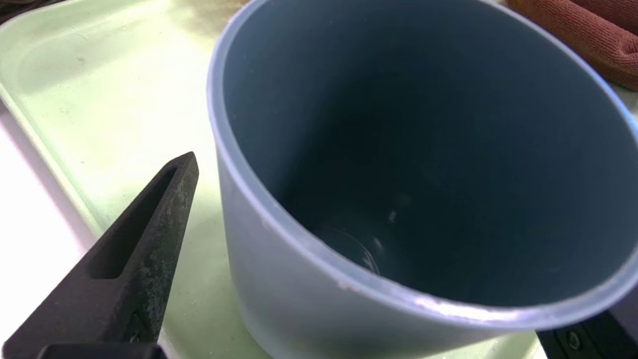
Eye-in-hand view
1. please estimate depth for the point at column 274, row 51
75 millimetres
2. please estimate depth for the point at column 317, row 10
75 millimetres
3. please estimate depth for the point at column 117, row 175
156 millimetres
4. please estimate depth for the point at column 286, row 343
86 millimetres
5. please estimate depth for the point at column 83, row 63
186 millimetres
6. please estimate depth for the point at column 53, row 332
62 millimetres
